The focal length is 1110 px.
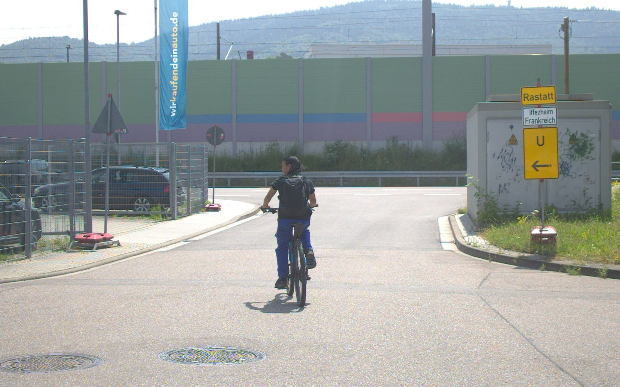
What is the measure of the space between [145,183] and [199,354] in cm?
2292

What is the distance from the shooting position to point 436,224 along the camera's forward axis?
28.6 m

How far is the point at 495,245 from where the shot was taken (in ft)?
65.6

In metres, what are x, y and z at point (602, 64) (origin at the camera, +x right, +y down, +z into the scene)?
(15.68, -6.65, 58.91)

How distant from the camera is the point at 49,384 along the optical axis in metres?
7.68

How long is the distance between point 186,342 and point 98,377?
159cm

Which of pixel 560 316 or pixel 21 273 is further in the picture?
pixel 21 273

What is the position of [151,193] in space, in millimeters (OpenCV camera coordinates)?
(-4429, 115, 31424)

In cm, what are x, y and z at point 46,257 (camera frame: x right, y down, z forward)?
(-448, 115, 1894)

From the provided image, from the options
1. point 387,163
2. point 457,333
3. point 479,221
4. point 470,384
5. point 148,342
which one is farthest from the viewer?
point 387,163

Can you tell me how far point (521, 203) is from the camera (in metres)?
25.4

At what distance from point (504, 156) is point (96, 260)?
35.3 ft

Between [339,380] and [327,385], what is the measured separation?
0.43 feet

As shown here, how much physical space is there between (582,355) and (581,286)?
218 inches

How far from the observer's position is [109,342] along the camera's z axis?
9.39 m

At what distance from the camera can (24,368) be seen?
8.22 m

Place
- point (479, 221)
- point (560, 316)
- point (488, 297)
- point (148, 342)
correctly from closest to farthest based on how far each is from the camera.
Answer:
point (148, 342), point (560, 316), point (488, 297), point (479, 221)

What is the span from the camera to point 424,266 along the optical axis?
17.4m

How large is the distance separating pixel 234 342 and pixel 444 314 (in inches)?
116

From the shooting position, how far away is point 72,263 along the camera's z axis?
17747 millimetres

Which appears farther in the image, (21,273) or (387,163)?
(387,163)

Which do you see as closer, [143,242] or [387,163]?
[143,242]

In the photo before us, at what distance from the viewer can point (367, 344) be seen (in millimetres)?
9370
